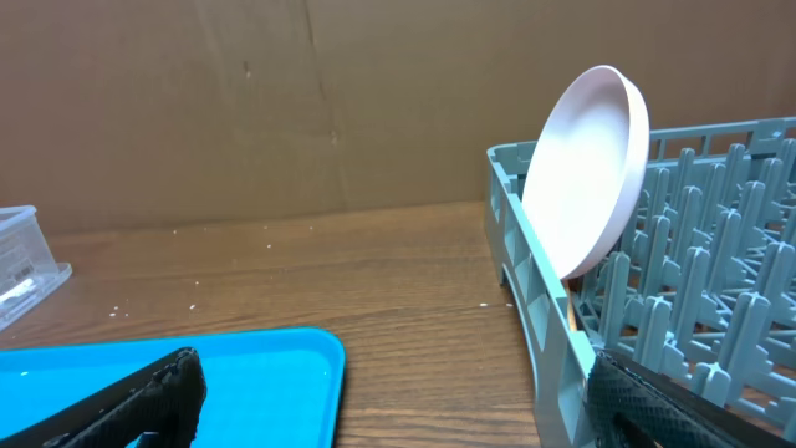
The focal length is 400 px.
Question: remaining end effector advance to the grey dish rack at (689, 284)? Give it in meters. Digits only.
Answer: 0.165

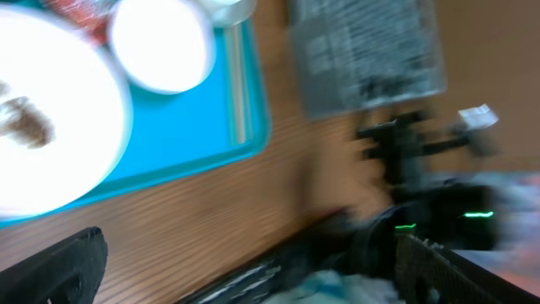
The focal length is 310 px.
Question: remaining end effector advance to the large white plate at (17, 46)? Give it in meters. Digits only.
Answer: 0.217

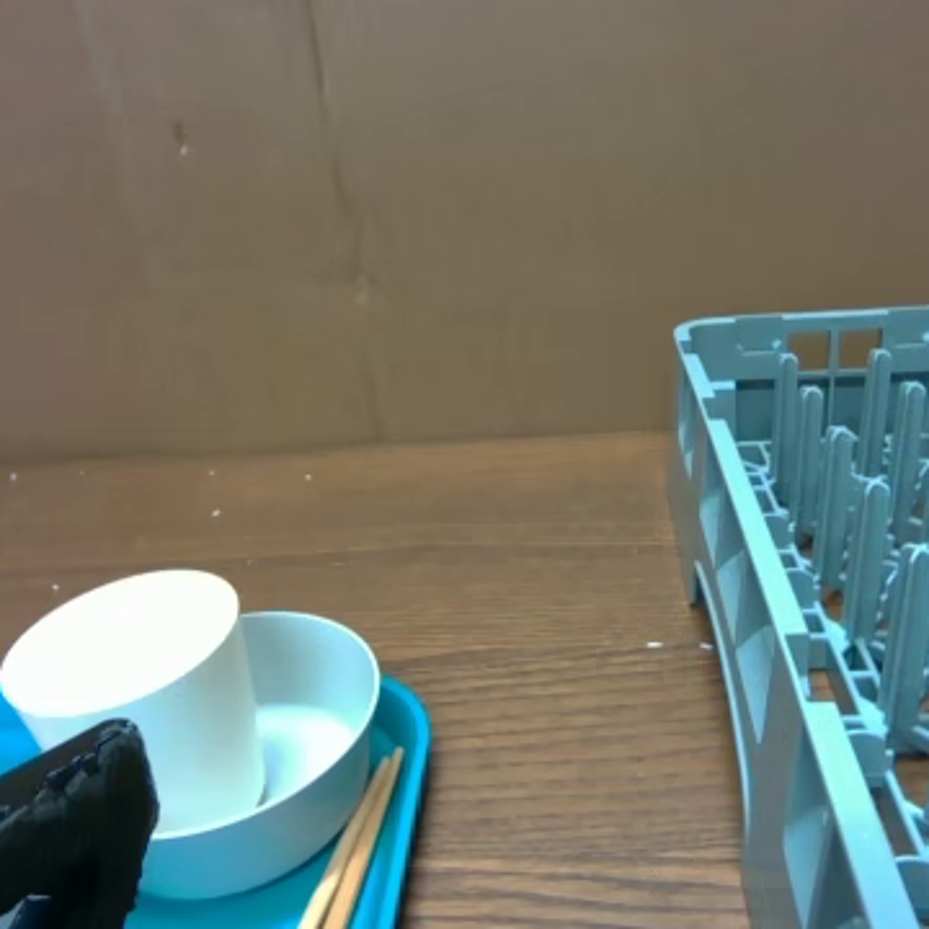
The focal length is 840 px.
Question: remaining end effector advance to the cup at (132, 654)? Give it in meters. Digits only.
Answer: 0.151

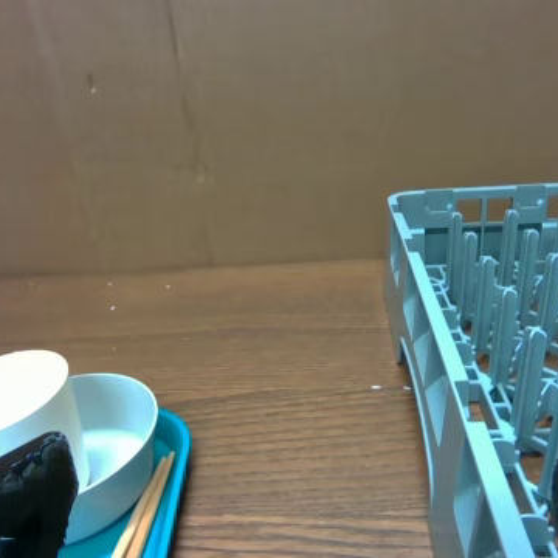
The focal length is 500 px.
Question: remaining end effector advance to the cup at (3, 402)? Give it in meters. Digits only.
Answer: 0.145

